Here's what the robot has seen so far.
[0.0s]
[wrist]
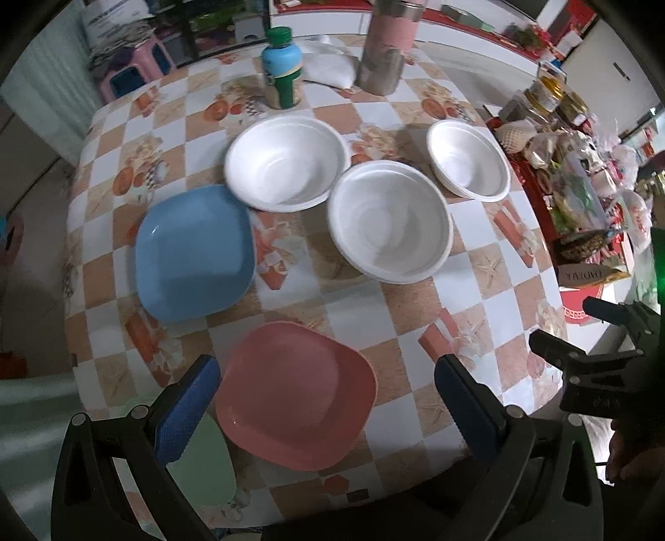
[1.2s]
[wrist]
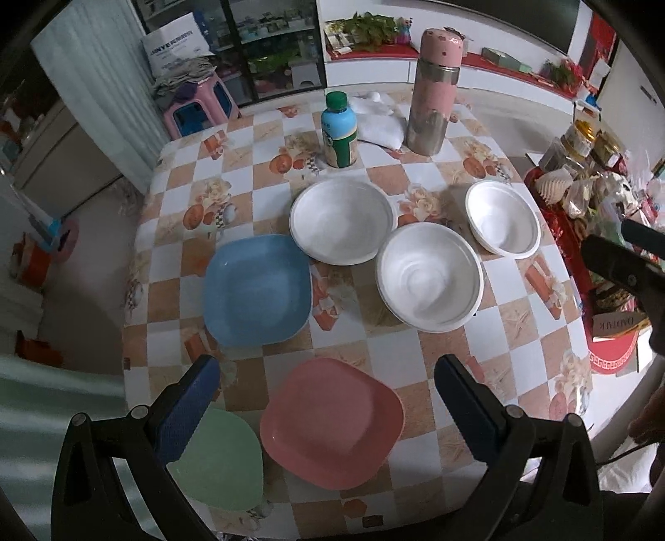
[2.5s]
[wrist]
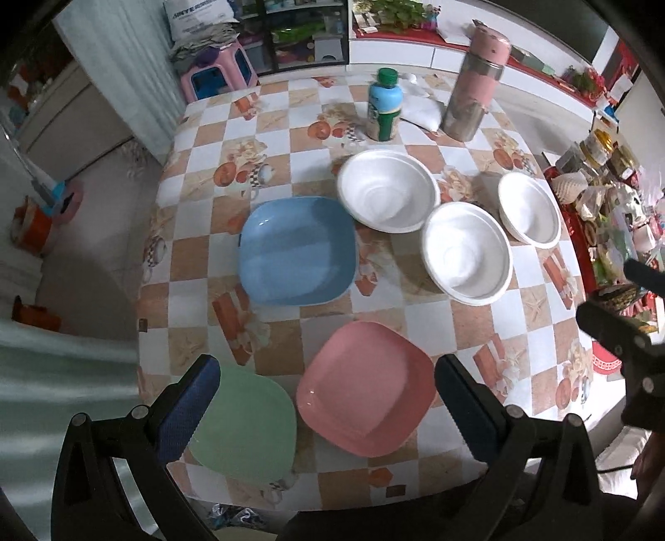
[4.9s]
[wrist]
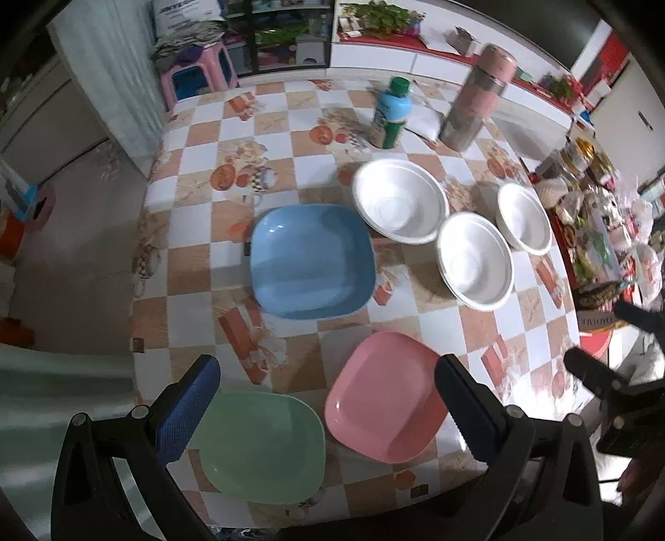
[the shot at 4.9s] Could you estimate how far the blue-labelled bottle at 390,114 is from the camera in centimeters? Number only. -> 29.6
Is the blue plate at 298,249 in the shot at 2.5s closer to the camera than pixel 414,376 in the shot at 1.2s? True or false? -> False.
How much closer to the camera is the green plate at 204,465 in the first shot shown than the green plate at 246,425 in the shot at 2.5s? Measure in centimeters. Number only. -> 5.3
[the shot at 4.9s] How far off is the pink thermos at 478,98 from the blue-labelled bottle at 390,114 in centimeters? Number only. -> 15.8
